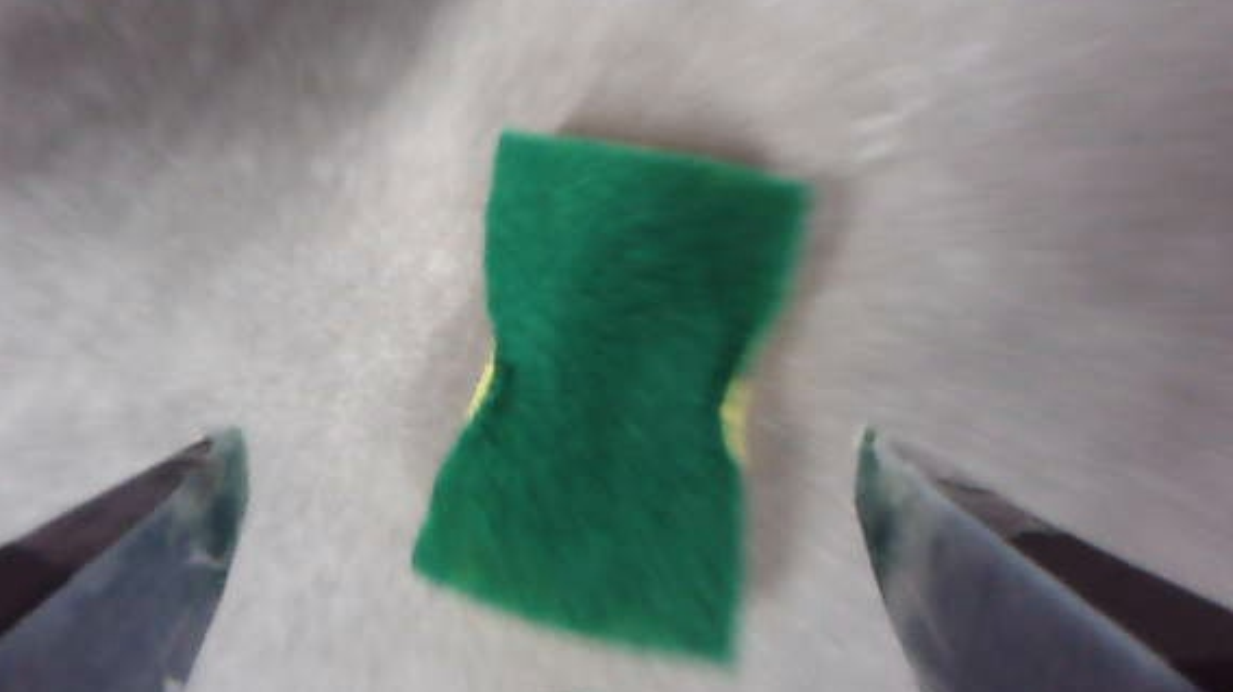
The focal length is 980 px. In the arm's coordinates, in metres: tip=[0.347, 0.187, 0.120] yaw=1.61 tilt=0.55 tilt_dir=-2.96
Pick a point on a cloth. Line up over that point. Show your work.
Cloth: pixel (614, 386)
Where the gripper would land: (580, 447)
Gap right in the picture ≈ 0.007 m
Gap up in the picture ≈ 0.013 m
Picture right, in the arm's axes = (cos(yaw), sin(yaw)) = (cos(1.61), sin(1.61)) = (-0.039, 0.999)
Picture up, in the arm's axes = (-sin(yaw), cos(yaw)) = (-0.999, -0.039)
Move = gap right * picture right + gap up * picture up = 0.007 * (-0.039, 0.999) + 0.013 * (-0.999, -0.039) = (-0.013, 0.006) m
New position = tip + move = (0.347, 0.187) + (-0.013, 0.006) = (0.334, 0.193) m
Distance to move = sqrt((-0.013)^2 + 0.006^2) = 0.014 m
Lined up to begin with (within 0.02 m)? 0.014 < 0.02, so yes
